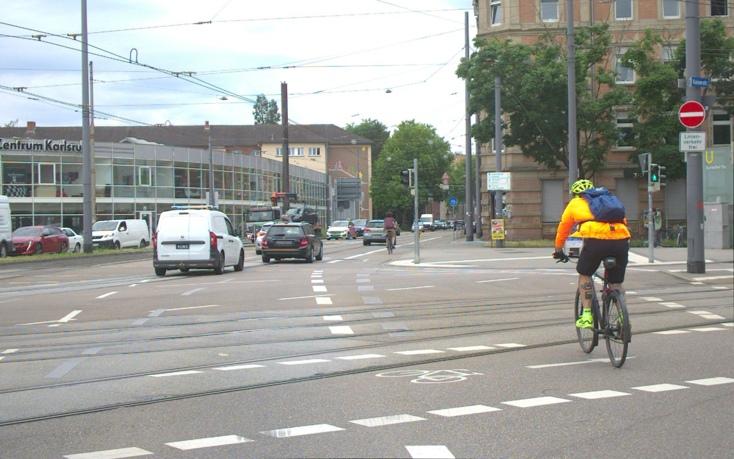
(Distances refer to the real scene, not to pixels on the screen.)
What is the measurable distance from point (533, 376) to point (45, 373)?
4323 mm

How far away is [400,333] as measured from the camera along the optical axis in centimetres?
1565

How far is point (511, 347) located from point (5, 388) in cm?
532

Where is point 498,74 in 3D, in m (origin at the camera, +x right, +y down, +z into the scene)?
(6.62, -7.37, 64.67)

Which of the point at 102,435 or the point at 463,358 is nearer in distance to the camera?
the point at 102,435

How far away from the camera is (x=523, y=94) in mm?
64320

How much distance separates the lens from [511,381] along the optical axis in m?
11.0

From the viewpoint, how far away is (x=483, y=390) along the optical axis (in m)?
10.7

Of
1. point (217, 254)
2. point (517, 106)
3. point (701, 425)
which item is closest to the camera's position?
point (701, 425)

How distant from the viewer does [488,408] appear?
382 inches

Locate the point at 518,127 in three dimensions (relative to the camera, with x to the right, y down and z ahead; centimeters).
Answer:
(770, -483, 6569)

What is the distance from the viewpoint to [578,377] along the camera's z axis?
11276 millimetres

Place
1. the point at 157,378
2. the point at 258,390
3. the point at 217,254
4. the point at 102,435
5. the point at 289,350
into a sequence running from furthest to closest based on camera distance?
1. the point at 217,254
2. the point at 289,350
3. the point at 157,378
4. the point at 258,390
5. the point at 102,435

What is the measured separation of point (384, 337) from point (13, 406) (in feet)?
19.7

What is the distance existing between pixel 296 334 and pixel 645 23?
195ft

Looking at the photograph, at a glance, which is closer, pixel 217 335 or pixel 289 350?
pixel 289 350

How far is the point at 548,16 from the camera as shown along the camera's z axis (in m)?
72.0

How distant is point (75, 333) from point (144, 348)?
2423mm

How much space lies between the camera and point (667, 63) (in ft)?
215

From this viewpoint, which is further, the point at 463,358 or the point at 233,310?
the point at 233,310

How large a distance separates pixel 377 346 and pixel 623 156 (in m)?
59.5

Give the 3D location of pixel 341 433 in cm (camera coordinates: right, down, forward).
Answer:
(-15, 136, 860)

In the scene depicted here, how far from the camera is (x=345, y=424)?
891 centimetres
